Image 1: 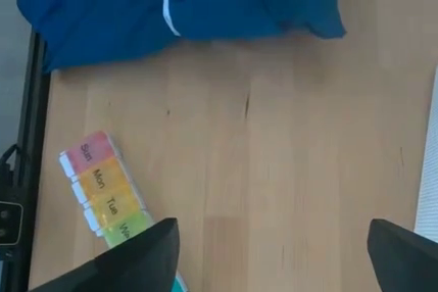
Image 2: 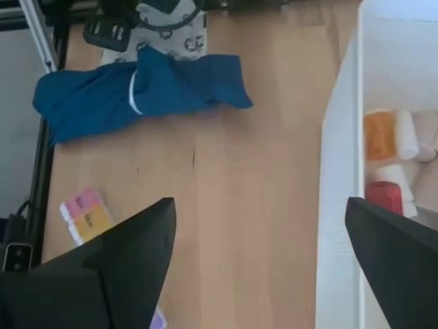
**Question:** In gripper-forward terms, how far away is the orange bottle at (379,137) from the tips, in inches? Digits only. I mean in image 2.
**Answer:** 11.7

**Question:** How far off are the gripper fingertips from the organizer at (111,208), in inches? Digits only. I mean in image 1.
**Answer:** 10.4

